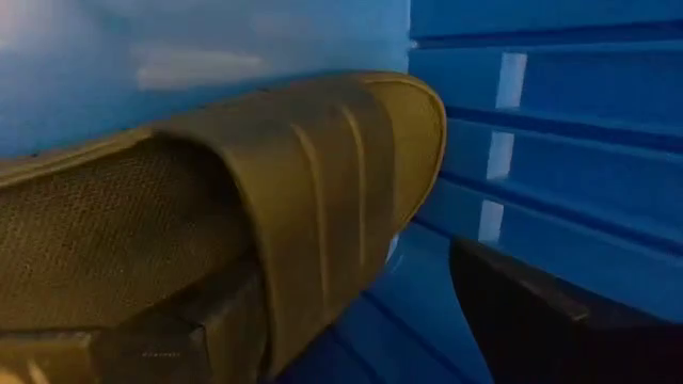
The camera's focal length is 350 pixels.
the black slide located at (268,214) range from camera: 8.5 centimetres.
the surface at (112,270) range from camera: 8.9 centimetres.
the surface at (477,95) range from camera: 13.8 centimetres.
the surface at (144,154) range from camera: 9.0 centimetres.
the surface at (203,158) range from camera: 9.8 centimetres.
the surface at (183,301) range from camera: 6.4 centimetres.
